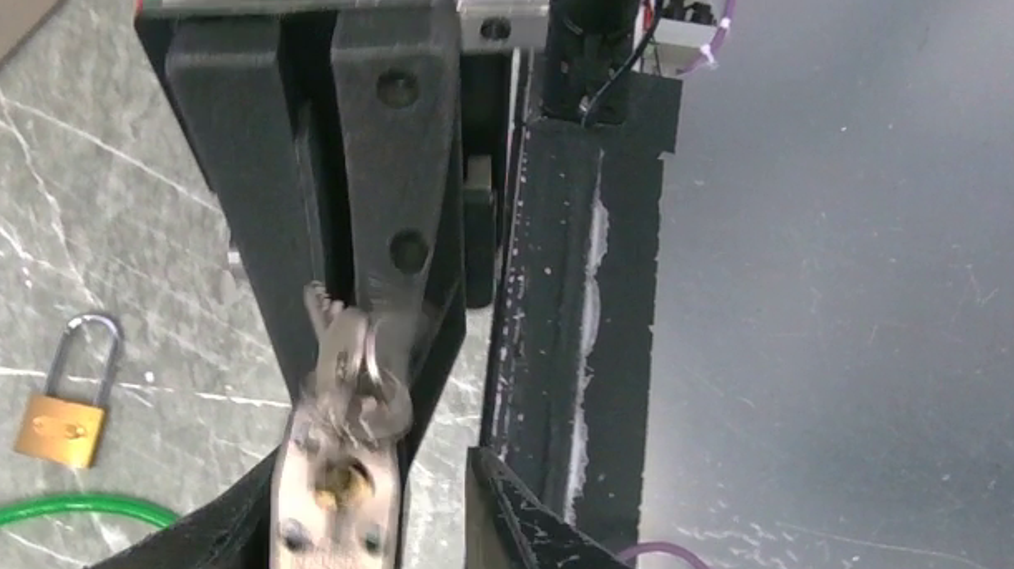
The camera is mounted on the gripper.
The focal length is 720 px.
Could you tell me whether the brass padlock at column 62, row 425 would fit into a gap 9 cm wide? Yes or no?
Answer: yes
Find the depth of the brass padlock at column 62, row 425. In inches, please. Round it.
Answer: I'd say 21 in.
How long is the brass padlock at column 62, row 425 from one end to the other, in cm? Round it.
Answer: Probably 12 cm.
